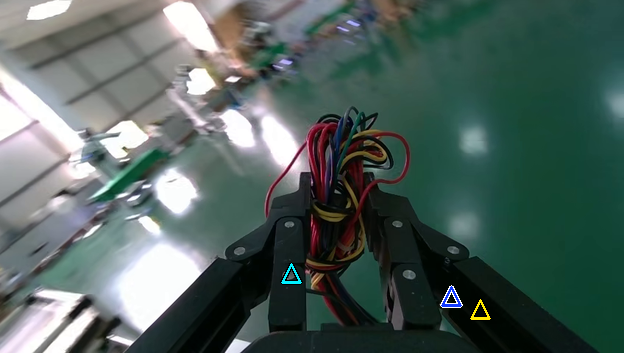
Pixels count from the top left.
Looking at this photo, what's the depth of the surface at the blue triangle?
93 mm.

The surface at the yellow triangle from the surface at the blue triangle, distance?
12 mm.

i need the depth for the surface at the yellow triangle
82 mm.

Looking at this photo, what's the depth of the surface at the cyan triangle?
86 mm.

